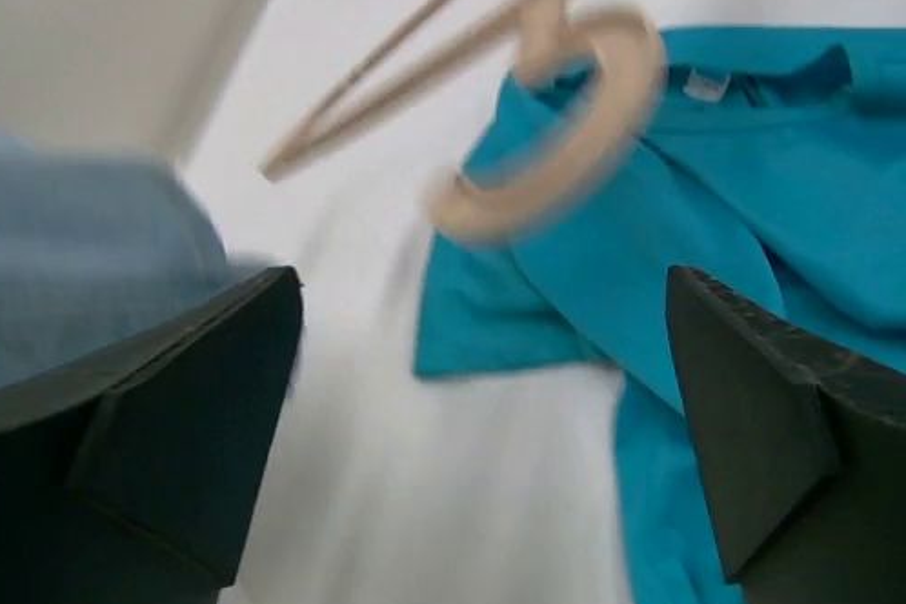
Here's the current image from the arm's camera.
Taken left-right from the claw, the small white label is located 0.134 metres to the right.
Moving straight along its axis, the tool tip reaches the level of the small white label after 0.262 metres.
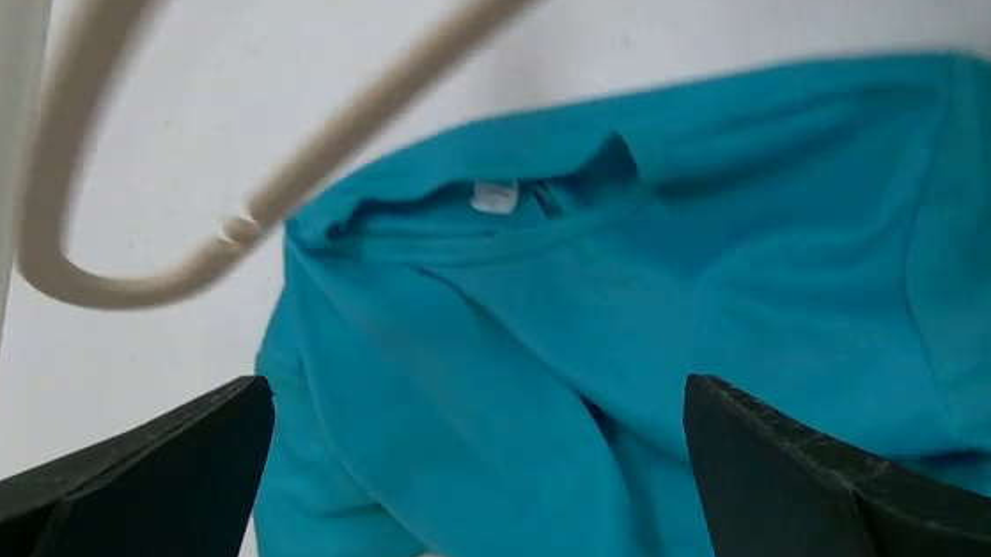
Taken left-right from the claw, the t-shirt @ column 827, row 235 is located 0.143 metres to the right.
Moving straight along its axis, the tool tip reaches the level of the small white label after 0.204 metres.
